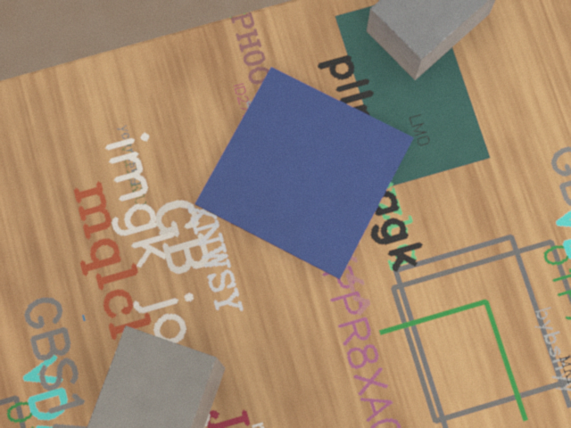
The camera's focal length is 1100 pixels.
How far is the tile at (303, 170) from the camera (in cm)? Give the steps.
Real span ≈ 7.8 cm
Opposite edges: (233, 134), (376, 208)
Span in pixels = √((376 − 233)² + (208 − 134)²) = 161 px
Distance = focal length × real span ÷ span in pixels = 1100 × 7.8 ÷ 161 = 53.3 cm
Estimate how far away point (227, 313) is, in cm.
51.7
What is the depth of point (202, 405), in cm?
46.0
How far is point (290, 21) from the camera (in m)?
0.547
